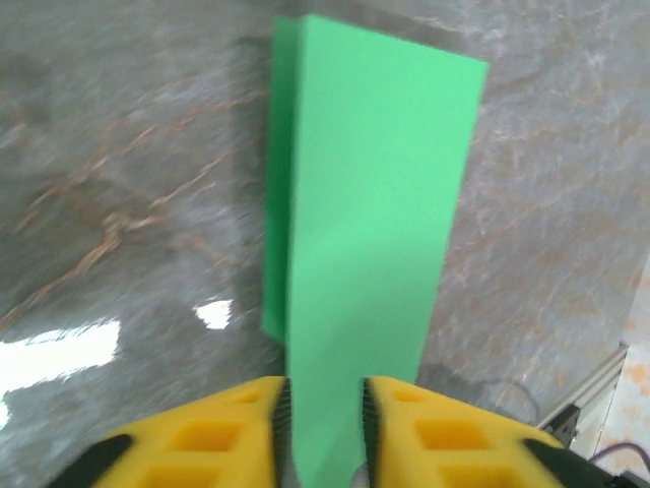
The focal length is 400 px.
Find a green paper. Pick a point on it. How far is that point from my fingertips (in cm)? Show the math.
Where the fingertips would meet: at (325, 393), depth ≈ 9.4 cm
Green paper: at (376, 256), depth ≈ 16.3 cm
Ahead = object depth - fingertip depth = 16.3 - 9.4 = 6.9 cm
Right of the fingertips ≈ 2.2 cm
Down from the fingertips ≈ -3.0 cm
Total distance = √(ahead² + right² + down²) = √(6.9² + 2.2² + (-3.0)²) = 7.8 cm
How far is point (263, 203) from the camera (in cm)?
13.5
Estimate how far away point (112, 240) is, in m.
0.108
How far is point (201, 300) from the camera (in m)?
0.131
